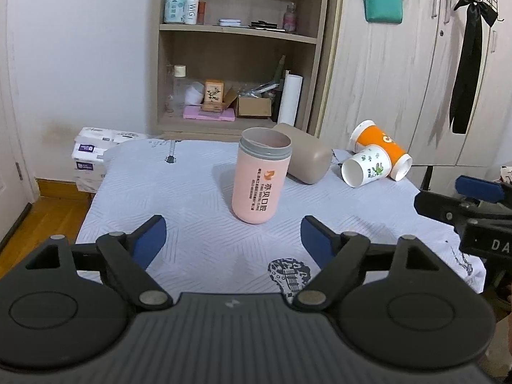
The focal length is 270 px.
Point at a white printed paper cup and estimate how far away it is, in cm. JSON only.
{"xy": [370, 164], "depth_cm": 42.6}
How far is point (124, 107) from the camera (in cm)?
113.7
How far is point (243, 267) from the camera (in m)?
0.280
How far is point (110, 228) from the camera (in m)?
0.307
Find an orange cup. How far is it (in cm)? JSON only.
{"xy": [366, 133], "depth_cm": 52.5}
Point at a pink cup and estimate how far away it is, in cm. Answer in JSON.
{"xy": [264, 153], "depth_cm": 28.8}
